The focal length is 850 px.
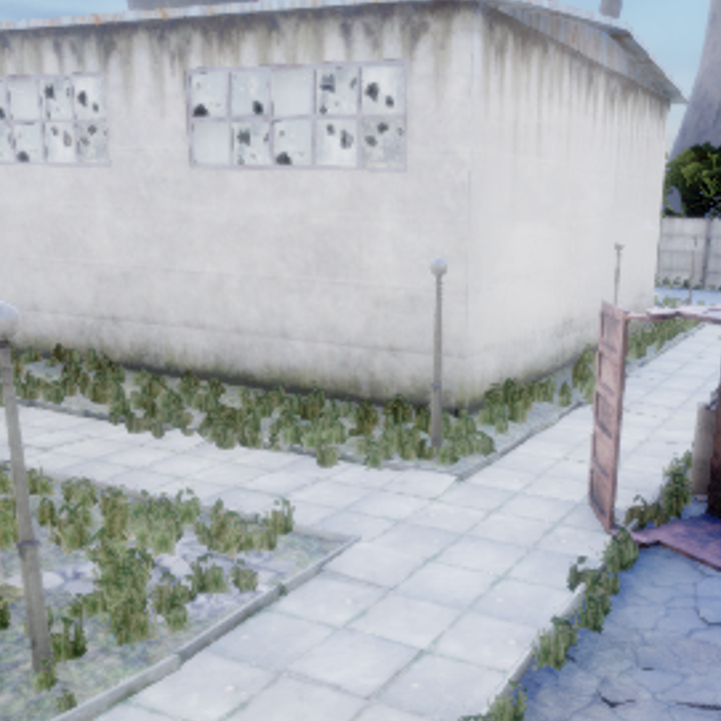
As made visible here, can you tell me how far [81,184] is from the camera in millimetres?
22454

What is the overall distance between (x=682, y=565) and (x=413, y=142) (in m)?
10.4

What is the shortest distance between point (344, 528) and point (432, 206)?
795 cm

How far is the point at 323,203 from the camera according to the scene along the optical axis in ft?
61.5

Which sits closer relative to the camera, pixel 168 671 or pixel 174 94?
pixel 168 671

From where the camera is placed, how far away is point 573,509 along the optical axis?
40.2 ft

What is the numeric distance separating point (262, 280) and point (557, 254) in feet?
24.3

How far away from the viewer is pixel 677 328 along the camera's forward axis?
1129 inches

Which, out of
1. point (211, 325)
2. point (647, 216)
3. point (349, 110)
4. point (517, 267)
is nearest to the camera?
point (517, 267)

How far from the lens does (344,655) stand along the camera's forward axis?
8.31 meters

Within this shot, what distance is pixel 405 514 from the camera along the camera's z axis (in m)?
12.2

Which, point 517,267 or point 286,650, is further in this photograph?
point 517,267

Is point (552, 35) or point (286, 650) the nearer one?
point (286, 650)

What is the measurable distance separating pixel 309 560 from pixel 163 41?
13935 mm

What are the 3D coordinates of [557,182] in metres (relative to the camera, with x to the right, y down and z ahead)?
(4.96, -4.35, 20.99)

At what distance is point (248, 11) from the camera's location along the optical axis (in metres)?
18.5

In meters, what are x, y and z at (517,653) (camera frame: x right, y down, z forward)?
(1.61, 2.97, 8.26)

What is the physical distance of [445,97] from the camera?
16.8 m

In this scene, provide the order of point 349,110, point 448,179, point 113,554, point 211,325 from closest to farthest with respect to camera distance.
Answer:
1. point 113,554
2. point 448,179
3. point 211,325
4. point 349,110

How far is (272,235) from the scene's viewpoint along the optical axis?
64.3 ft

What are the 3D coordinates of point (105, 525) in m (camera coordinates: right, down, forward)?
(-3.17, 2.15, 11.30)

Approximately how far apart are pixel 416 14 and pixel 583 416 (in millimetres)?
8602

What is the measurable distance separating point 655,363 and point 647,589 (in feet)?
50.5
